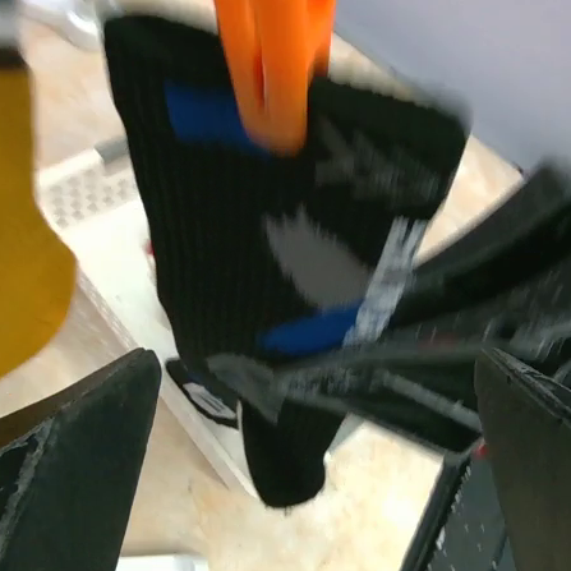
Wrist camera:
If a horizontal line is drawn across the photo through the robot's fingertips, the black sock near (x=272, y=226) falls above it.
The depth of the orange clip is 9.6 centimeters.
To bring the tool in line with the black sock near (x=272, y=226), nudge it left.
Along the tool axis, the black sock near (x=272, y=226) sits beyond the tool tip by 2.5 centimeters.
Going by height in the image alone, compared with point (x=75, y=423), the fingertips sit higher.
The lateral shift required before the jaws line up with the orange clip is 0.7 centimeters left.
